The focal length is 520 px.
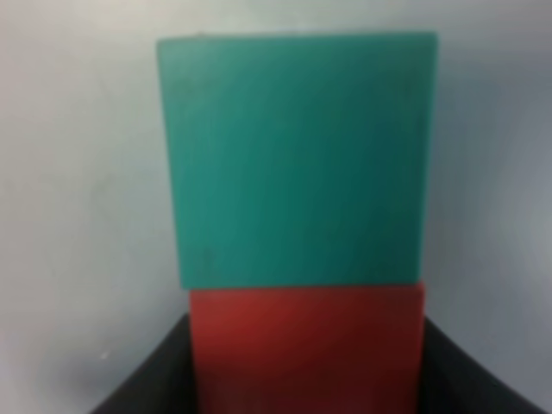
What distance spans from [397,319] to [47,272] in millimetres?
78

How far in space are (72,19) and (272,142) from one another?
52mm

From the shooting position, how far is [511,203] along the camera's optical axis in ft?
0.393

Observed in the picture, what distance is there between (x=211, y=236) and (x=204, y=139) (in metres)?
0.017

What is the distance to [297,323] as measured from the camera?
0.097m

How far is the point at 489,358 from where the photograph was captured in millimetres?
112

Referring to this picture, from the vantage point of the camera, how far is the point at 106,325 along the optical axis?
0.360 ft

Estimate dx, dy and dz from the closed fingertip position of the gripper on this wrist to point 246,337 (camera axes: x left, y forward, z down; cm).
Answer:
(1.0, -2.1, -0.7)

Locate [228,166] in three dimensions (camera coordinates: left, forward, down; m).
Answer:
(0.008, 0.087, -0.007)

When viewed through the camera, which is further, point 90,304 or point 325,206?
point 90,304

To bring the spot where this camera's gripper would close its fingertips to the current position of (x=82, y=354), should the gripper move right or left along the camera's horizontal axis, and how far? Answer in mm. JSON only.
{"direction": "left", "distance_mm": 40}

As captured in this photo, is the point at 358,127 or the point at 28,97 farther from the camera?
the point at 28,97

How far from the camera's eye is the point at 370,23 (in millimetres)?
109

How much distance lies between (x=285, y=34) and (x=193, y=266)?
2.04 inches

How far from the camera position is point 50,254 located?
0.118 metres

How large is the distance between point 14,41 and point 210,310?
6.7 centimetres

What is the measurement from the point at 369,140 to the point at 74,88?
0.207 ft

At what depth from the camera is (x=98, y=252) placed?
0.118 metres

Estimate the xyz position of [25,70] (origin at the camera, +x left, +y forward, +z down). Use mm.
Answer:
(51, 108, -29)

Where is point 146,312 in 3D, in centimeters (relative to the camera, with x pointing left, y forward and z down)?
(3.0, 12.3, 2.4)

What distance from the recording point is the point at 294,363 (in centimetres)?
10.0

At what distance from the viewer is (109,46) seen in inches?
4.22

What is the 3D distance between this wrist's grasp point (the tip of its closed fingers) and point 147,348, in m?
0.036

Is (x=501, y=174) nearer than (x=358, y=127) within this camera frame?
No
